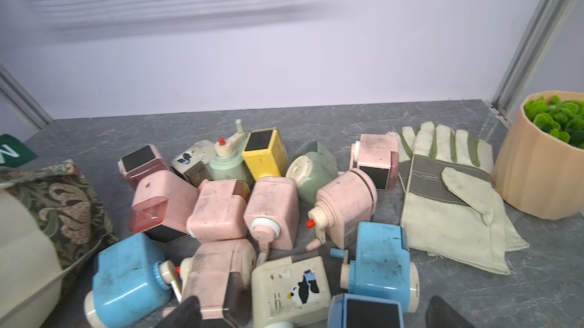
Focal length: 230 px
Which way would a fan aimed from the pale blue sharpener at [130, 292] at the yellow sharpener at [264, 154] push the air, right or left as seen by the camera? Return JSON.
Answer: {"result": "right"}
When adding a border on one side to centre the pale blue sharpener at [130, 292], which side gets the border, right or left? Return JSON.
Answer: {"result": "left"}
Which way should I slide the crop box to centre the blue pencil sharpener at [382, 274], right or left? Return JSON.
Answer: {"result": "right"}
Which of the pale blue sharpener at [130, 292] or the yellow sharpener at [264, 154] sits with a smaller gap to the image's lower border? Return JSON.
Answer: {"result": "the pale blue sharpener"}
Would denying that the blue pencil sharpener at [382, 274] is to the right of the yellow sharpener at [264, 154] be a mistake? Return JSON.
Answer: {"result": "yes"}
